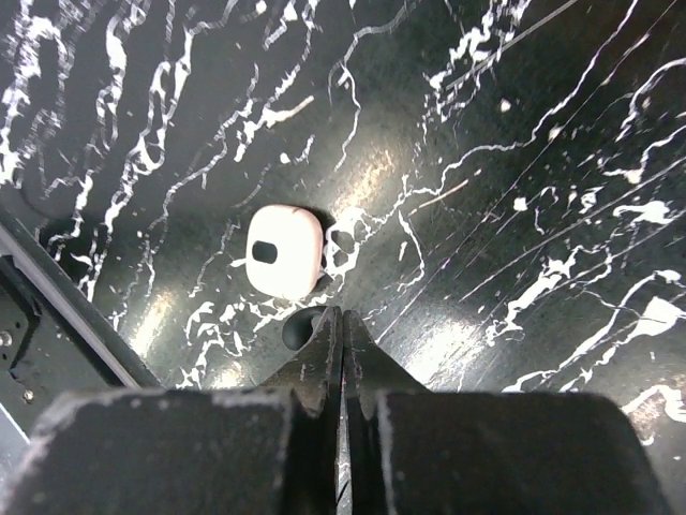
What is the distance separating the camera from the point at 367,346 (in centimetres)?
10.5

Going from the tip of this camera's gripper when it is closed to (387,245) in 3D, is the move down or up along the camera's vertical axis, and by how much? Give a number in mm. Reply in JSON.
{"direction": "up", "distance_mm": 29}

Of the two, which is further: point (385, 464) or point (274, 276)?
point (274, 276)

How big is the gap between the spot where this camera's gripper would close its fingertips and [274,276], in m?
0.099

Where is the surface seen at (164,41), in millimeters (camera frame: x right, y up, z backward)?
(-122, 148, -278)

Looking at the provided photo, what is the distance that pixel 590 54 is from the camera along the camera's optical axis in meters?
0.189

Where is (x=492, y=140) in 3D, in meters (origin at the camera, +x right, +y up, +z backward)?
(0.073, 0.061, -0.209)

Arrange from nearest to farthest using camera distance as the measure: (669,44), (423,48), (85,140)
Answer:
(669,44) < (423,48) < (85,140)

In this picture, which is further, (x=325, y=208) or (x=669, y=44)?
(x=325, y=208)

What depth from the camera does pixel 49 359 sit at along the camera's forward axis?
36.3cm

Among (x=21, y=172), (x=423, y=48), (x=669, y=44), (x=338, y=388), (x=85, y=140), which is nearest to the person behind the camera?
(x=338, y=388)

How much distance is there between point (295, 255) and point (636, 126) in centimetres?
17.5

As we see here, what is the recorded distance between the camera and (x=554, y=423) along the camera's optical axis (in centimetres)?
3.2

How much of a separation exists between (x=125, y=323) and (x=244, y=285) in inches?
4.70

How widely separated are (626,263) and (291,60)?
0.683ft

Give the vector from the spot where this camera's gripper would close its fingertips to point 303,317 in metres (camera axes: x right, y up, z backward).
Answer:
(-0.025, -0.015, -0.113)

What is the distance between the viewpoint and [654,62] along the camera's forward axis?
181 millimetres

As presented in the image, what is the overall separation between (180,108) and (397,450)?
0.298 metres

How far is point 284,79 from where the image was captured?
0.248 meters

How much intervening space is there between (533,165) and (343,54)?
119 millimetres

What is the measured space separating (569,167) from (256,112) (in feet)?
0.586

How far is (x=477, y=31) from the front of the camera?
0.206 metres

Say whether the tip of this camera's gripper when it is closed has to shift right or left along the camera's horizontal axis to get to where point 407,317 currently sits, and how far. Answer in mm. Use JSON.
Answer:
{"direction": "right", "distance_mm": 36}

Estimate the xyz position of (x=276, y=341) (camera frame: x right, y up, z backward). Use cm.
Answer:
(-4.6, -5.2, -27.3)

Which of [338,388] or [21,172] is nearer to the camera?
[338,388]

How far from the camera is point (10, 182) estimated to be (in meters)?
0.358

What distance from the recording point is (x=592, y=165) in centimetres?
19.4
